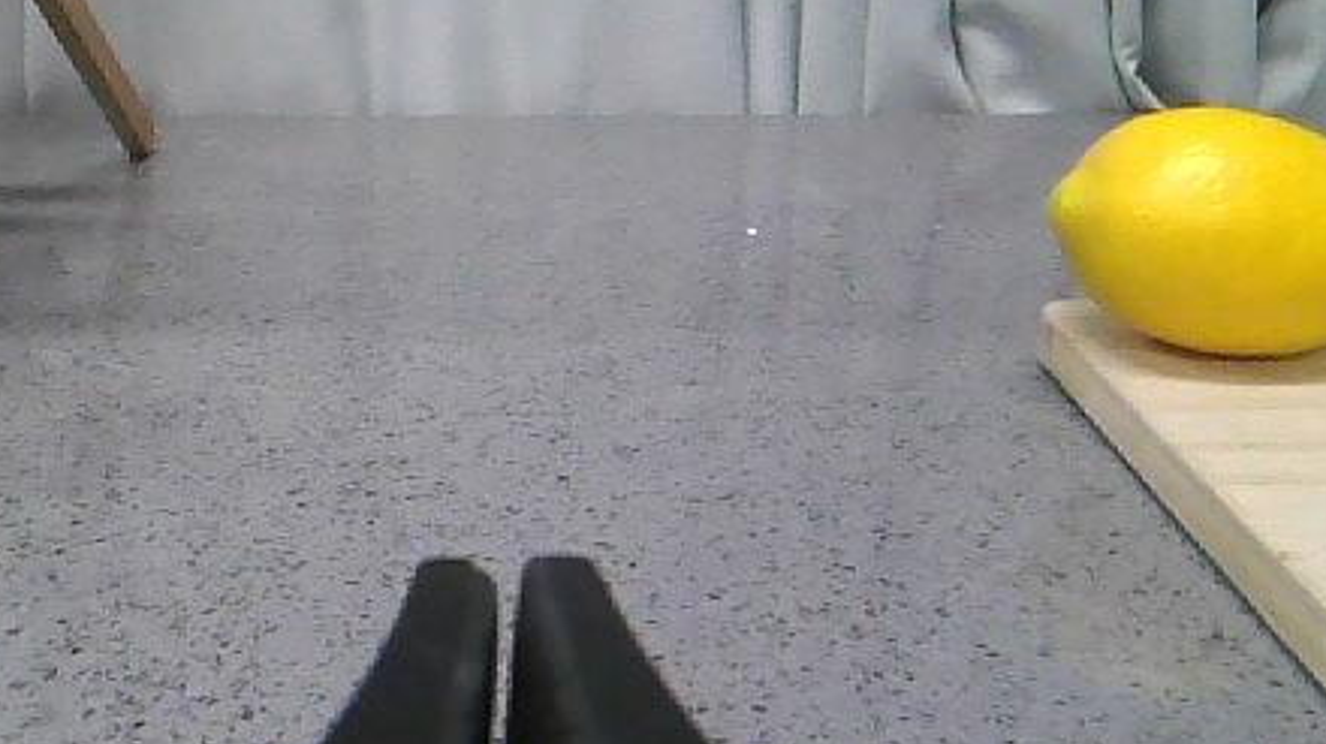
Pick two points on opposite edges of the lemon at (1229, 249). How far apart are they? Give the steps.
Real span ≈ 6.3 cm
Endpoints: (1229, 109), (1229, 353)
Apparent span = 353 - 109 = 244 px
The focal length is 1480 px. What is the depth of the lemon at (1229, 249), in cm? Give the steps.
Distance from the camera = focal length · real span / apparent span = 1480 · 6.3 / 244 = 38.2 cm
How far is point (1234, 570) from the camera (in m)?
0.322
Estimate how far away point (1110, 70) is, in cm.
74.7
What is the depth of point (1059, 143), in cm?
69.8
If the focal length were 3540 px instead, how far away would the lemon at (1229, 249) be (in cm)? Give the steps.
Distance from the camera = focal length · real span / apparent span = 3540 · 6.3 / 244 = 91.4 cm
